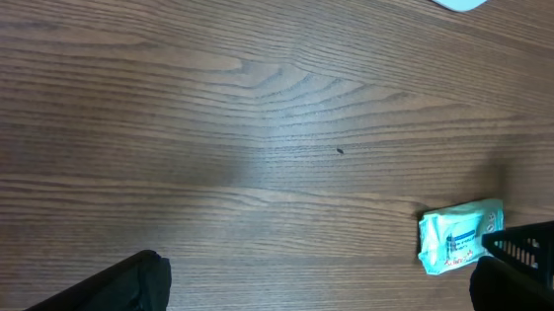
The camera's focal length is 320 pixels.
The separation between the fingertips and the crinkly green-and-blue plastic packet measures 0.339 m.
